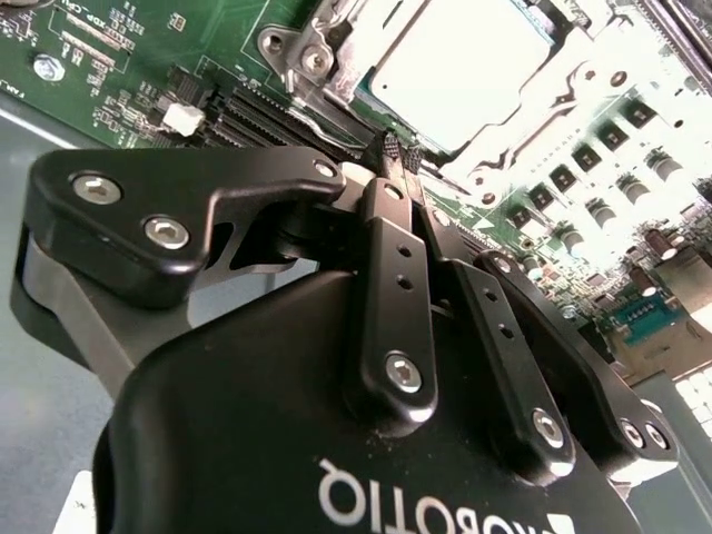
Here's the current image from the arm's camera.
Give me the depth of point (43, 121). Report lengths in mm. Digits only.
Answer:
141
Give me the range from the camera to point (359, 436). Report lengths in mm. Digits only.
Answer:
66
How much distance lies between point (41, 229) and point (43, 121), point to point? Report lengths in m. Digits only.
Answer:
0.094
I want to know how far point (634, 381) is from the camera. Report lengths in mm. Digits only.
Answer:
204
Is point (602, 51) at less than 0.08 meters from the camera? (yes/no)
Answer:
No
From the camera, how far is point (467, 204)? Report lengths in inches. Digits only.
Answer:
6.7
